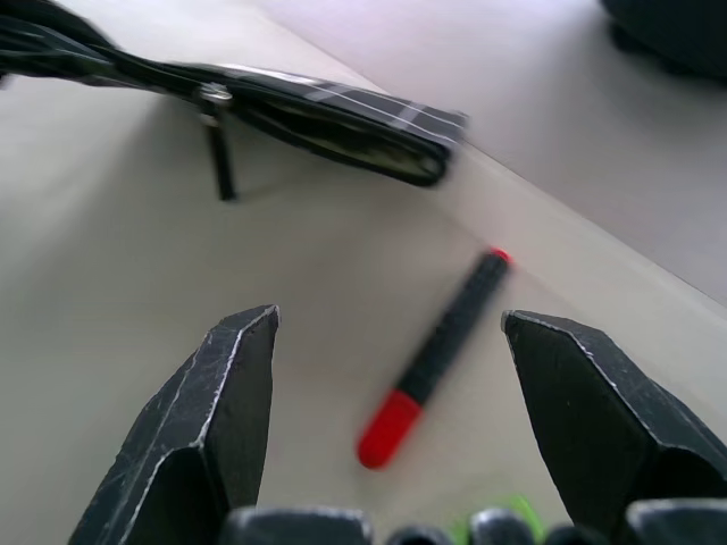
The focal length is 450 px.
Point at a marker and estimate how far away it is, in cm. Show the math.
Location: (400, 411)
Endpoints: (420, 349), (448, 368)
Span in pixels = √((448 − 420)² + (368 − 349)²) = 34 px
Real span ≈ 1.5 cm
Depth = focal length × real span / span in pixels = 450 × 1.5 / 34 = 19.9 cm
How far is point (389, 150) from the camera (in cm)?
21.1
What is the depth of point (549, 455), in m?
0.081
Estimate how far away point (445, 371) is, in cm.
19.9
